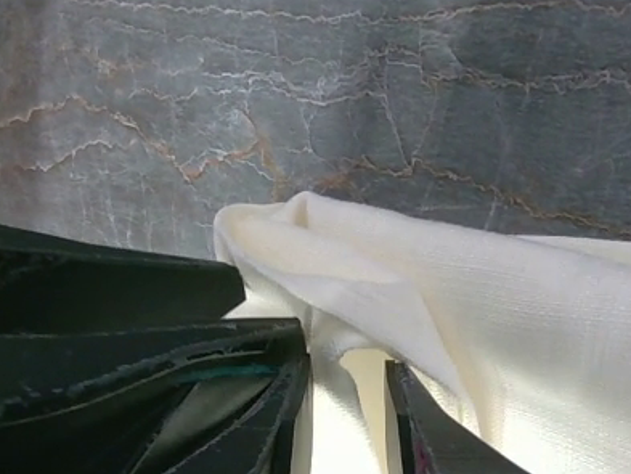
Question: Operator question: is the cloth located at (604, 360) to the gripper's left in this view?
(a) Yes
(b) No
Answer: b

